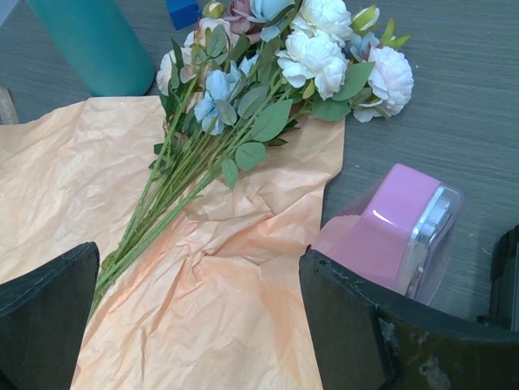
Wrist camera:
Laterally, the pale rose at column 390, row 78 lies away from the gripper tips by 0.193m right.
From the viewpoint of this photo, the pale rose at column 390, row 78 is 0.382m away.
